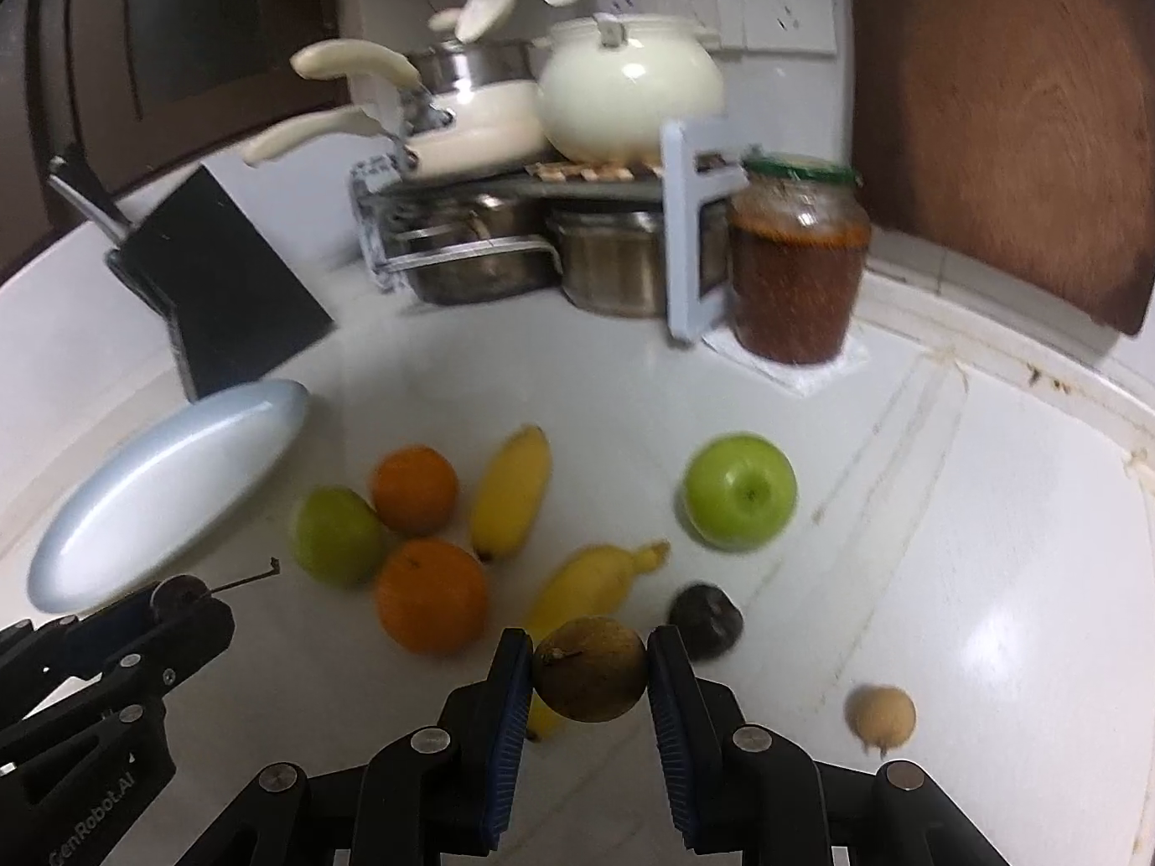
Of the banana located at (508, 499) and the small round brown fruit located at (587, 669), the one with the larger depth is the banana.
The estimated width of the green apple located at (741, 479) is 5.0 cm.
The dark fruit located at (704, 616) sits 18.3 cm from the camera.
